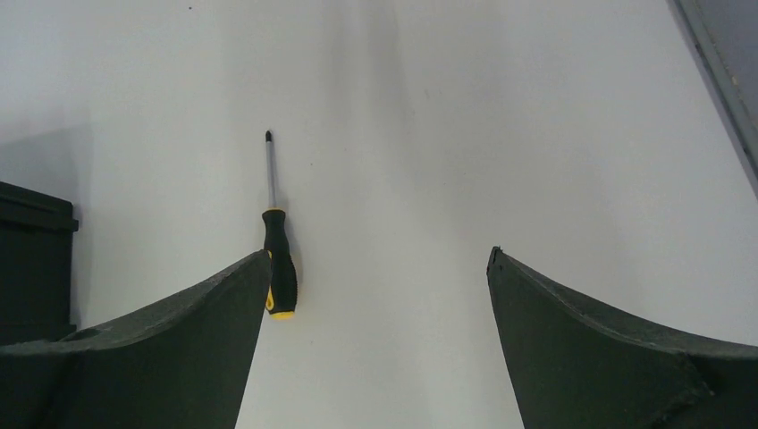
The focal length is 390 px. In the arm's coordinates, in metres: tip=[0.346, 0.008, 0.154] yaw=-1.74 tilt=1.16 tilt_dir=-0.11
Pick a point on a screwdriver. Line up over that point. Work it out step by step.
Screwdriver: pixel (279, 259)
Where the gripper would land: (409, 287)
Gap right in the picture ~ -0.093 m
Gap up in the picture ~ 0.020 m
Picture right, in the arm's axes = (cos(yaw), sin(yaw)) = (cos(-1.74), sin(-1.74)) = (-0.168, -0.986)
Picture up, in the arm's axes = (-sin(yaw), cos(yaw)) = (0.986, -0.168)
Move = gap right * picture right + gap up * picture up = -0.093 * (-0.168, -0.986) + 0.020 * (0.986, -0.168) = (0.035, 0.088) m
Goal = tip + move = (0.346, 0.008) + (0.035, 0.088) = (0.381, 0.096) m
Distance to move = sqrt(0.035**2 + 0.088**2) = 0.095 m
Lined up before the move (within 0.02 m)? 0.095 >= 0.02, so no
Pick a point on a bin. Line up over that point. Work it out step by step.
Bin: pixel (34, 259)
Where the gripper would land: (409, 287)
Gap right in the picture ~ -0.285 m
Gap up in the picture ~ 0.021 m
Picture right, in the arm's axes = (cos(yaw), sin(yaw)) = (cos(-1.74), sin(-1.74)) = (-0.168, -0.986)
Picture up, in the arm's axes = (-sin(yaw), cos(yaw)) = (0.986, -0.168)
Move = gap right * picture right + gap up * picture up = -0.285 * (-0.168, -0.986) + 0.021 * (0.986, -0.168) = (0.069, 0.277) m
Goal = tip + move = (0.346, 0.008) + (0.069, 0.277) = (0.415, 0.285) m
Distance to move = sqrt(0.069**2 + 0.277**2) = 0.285 m
Lined up before the move (within 0.02 m)? 0.285 >= 0.02, so no
